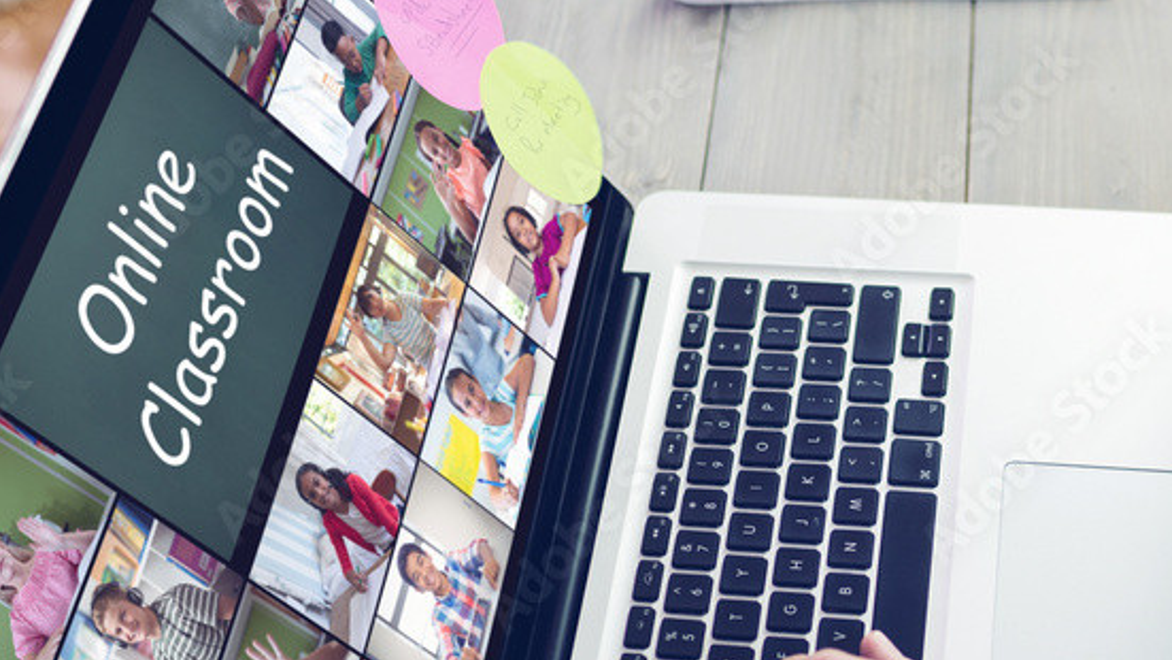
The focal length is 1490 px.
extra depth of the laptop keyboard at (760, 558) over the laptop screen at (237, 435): 0.119 m.
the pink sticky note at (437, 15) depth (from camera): 0.573 m.
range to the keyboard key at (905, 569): 0.610 m.
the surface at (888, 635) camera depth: 0.599 m.
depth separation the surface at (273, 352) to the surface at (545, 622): 0.080 m.
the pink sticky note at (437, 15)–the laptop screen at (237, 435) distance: 0.187 m.
